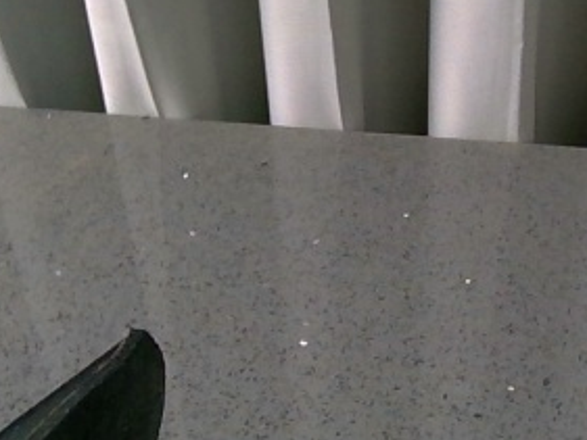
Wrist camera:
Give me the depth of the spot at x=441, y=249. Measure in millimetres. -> Close to 526 mm.
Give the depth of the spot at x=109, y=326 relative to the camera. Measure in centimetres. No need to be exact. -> The depth is 49 cm.
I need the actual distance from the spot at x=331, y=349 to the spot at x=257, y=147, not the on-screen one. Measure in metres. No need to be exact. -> Approximately 0.24 m.
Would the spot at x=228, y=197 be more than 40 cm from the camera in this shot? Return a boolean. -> True
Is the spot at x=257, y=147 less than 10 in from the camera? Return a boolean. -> False
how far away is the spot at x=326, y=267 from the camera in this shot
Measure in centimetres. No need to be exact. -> The spot at x=326, y=267 sits about 52 cm away.
